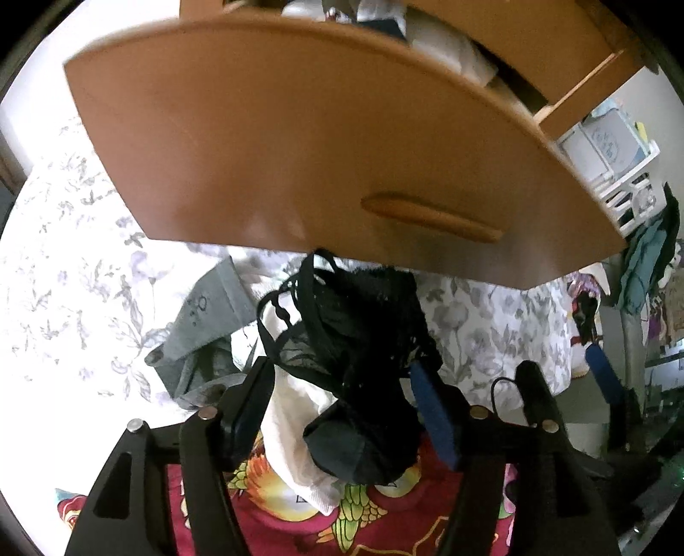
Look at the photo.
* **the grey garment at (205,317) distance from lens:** 224 mm.
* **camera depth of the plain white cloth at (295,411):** 153 mm.
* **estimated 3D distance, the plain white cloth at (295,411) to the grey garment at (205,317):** 133 mm.
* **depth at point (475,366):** 346 mm.
